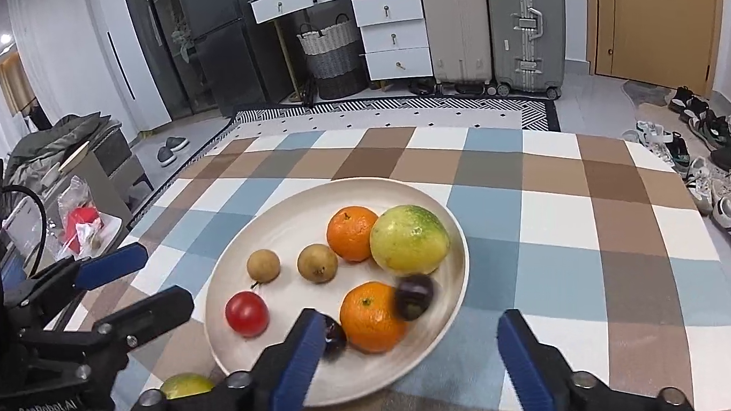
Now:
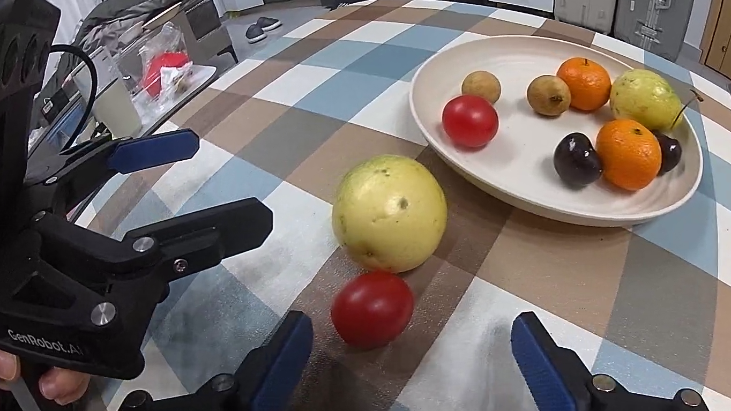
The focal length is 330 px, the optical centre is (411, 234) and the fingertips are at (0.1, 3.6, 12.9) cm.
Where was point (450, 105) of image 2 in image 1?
[230, 303]
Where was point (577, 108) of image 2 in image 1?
[352, 261]
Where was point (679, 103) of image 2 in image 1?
[436, 238]
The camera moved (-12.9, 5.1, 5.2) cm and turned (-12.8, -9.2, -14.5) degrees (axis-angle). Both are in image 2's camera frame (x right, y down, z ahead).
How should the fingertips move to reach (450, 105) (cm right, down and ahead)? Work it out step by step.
In image 1: (230, 303)
Lens distortion: too large to triangulate
Estimated depth ≈ 18.8 cm
Right of the camera ≈ 2.4 cm
Down from the camera ≈ -7.8 cm
From the fingertips = (right, down, depth) - fingertips = (2.4, -7.8, 18.8) - (0.1, 3.6, 12.9) = (2.3, -11.4, 5.9) cm
Between the fingers? no
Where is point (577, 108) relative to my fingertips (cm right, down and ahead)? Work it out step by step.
In image 1: (352, 261)
Lens distortion: too large to triangulate
Estimated depth ≈ 21.8 cm
Right of the camera ≈ 12.9 cm
Down from the camera ≈ -9.7 cm
From the fingertips = (right, down, depth) - fingertips = (12.9, -9.7, 21.8) - (0.1, 3.6, 12.9) = (12.8, -13.3, 8.9) cm
Between the fingers? no
